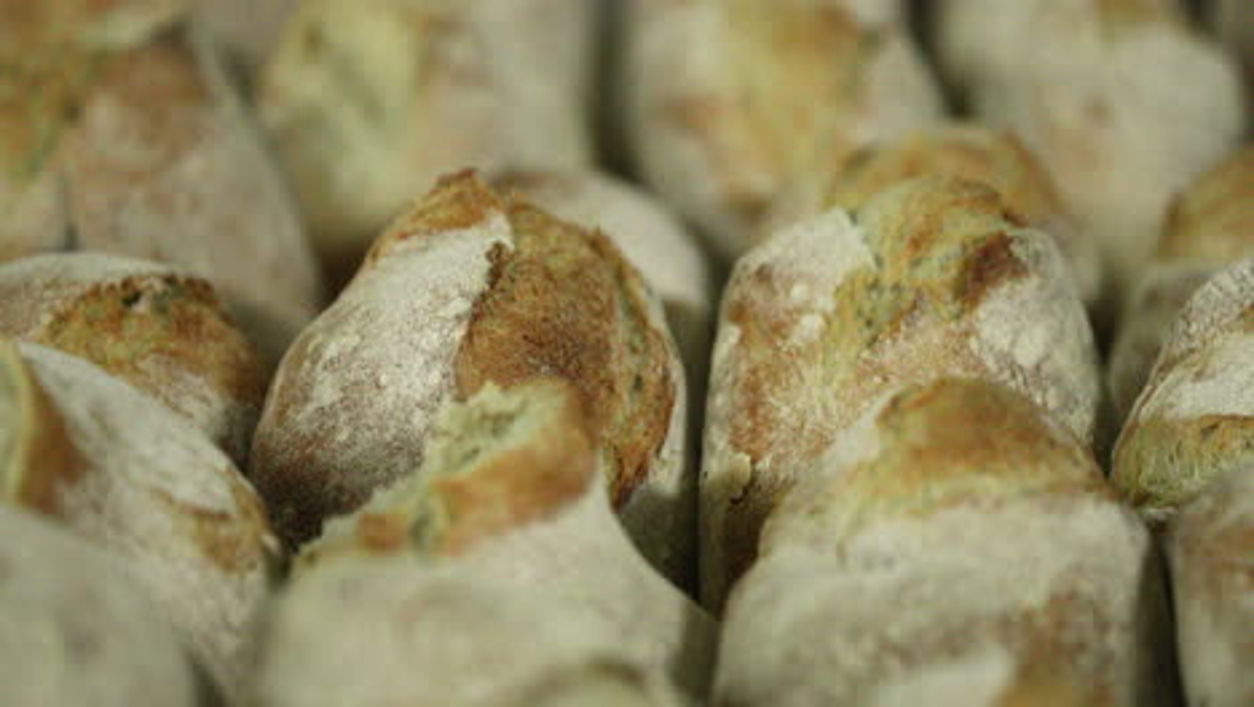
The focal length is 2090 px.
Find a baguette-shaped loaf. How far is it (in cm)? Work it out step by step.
Location: (467, 341)
Edge pixels: (280, 373), (676, 357)
Size in pixels = sqrt((676 - 280)^2 + (373 - 357)^2) = 396 px
Real size: about 8.0 cm
Distance = focal length * real size / size in pixels = 2090 * 8.0 / 396 = 42.2 cm
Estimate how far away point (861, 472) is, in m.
0.369
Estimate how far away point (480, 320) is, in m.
0.416
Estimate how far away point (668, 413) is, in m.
0.434
